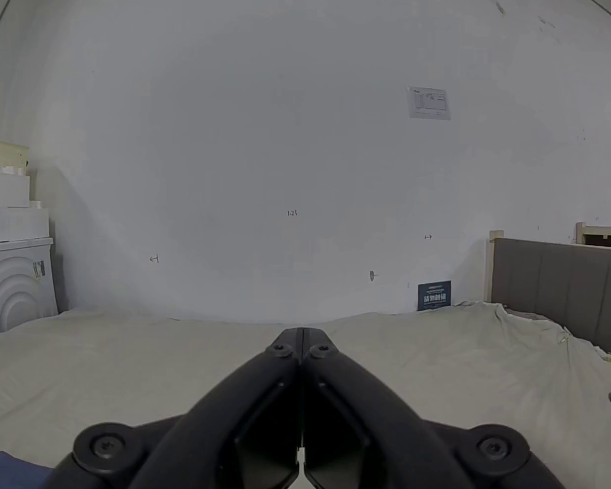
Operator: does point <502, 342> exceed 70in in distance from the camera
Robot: no
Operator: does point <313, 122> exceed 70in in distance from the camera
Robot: no
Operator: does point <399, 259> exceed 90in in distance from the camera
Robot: no
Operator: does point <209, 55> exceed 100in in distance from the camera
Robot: no
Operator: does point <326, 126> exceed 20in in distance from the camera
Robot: yes
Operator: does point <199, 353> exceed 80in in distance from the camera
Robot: no
